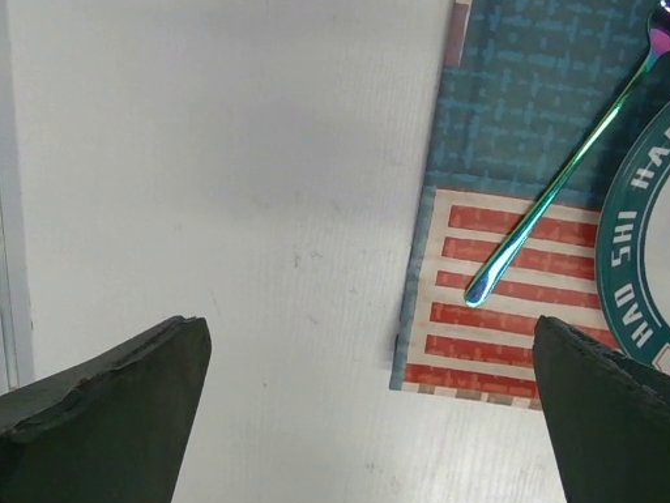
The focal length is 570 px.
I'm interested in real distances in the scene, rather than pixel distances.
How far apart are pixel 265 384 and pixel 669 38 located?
0.918 feet

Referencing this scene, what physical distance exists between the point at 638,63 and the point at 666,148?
42mm

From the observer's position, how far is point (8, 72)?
30.6 centimetres

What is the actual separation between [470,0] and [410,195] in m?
0.096

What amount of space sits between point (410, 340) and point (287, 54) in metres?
0.161

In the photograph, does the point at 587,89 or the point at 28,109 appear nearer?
the point at 587,89

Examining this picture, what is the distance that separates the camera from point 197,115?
0.971 feet

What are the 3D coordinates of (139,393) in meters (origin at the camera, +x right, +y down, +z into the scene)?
(-0.036, 0.027, 0.108)

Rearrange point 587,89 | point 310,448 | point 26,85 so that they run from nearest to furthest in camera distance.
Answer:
point 587,89
point 26,85
point 310,448

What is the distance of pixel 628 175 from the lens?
0.828 feet

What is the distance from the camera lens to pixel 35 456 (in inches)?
3.01

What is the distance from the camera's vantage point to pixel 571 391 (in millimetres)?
114

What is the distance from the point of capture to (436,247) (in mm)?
297

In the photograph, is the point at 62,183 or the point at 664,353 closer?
the point at 664,353

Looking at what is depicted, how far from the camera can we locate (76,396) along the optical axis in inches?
3.56

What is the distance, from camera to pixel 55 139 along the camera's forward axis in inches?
12.33

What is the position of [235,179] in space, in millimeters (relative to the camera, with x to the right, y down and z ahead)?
(-52, -38, 304)

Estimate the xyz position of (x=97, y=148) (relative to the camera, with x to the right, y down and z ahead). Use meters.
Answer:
(-0.127, -0.055, 0.311)

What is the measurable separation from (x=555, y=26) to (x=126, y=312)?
28.0cm

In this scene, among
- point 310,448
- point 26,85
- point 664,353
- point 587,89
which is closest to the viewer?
point 587,89

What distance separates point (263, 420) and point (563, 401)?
10.39 inches

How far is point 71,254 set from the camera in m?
0.336
